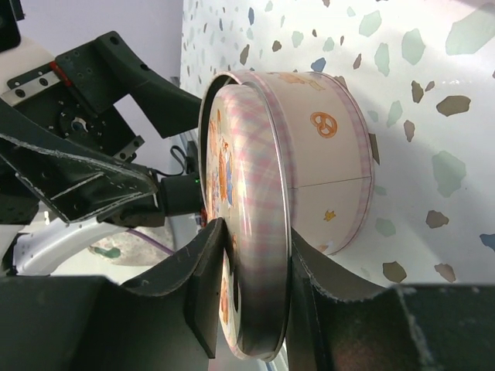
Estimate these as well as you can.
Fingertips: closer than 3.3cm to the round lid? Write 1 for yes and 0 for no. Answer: 0
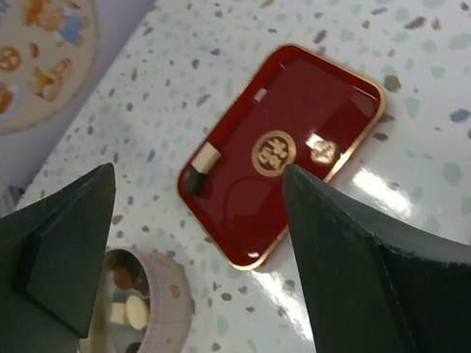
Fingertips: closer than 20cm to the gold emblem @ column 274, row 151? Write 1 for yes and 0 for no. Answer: 0
